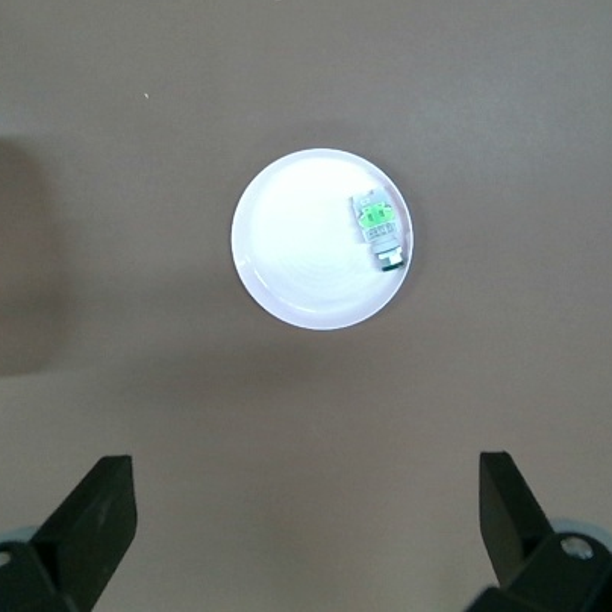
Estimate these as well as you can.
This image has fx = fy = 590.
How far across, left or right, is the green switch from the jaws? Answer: Right: 0.049 m
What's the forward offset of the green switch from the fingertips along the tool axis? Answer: About 0.424 m
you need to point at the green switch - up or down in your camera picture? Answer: Up
